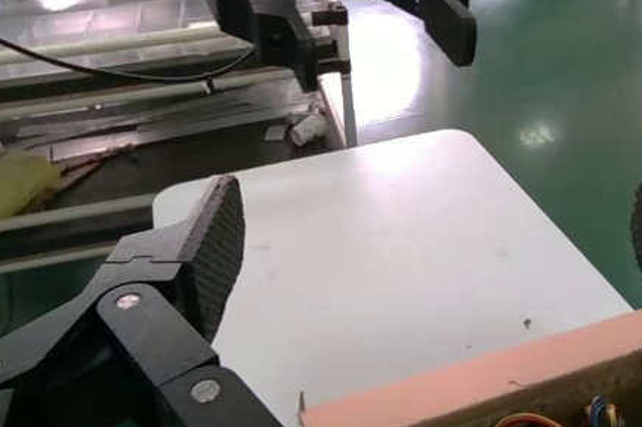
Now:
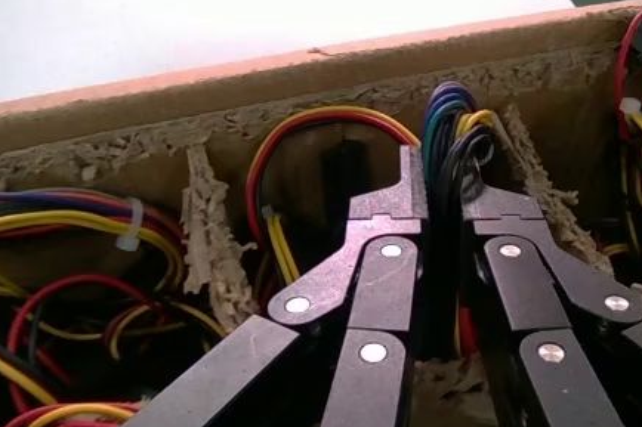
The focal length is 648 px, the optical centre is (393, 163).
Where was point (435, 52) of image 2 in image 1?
[567, 378]
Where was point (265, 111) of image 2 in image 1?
[499, 415]
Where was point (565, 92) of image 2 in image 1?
[628, 388]
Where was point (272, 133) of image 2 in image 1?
out of view
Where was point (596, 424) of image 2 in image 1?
on the gripper
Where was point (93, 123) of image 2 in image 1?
out of view
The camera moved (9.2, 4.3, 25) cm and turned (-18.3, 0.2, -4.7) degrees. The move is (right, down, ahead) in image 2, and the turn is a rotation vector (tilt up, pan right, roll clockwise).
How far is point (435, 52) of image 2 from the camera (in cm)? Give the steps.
Same point in image 1: (567, 378)
Lens distortion: small
With the camera's turn undone = (567, 378) rotated by (18.3, -0.2, 4.7) degrees = (546, 176)
Shift in y = 176 - 52 = 124 px
Pixels from centre = 176 - 163 = 13 px
Depth = (focal length * move down - pixels from centre * move ahead) / shift = (648 * 4.3 - 13 * 25) / 124 = (2786.4 - 325) / 124 = 2461.4 / 124 = 19.9 cm
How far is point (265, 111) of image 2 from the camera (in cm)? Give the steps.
Same point in image 1: (499, 415)
Lens distortion: small
With the camera's turn undone = (499, 415) rotated by (18.3, -0.2, 4.7) degrees = (478, 204)
Shift in x = 478 - 265 = 213 px
Pixels from centre = 478 - 393 = 85 px
Depth = (focal length * move right - pixels from centre * move ahead) / shift = (648 * 9.2 - 85 * 25) / 213 = (5961.6 - 2125) / 213 = 3836.6 / 213 = 18.0 cm
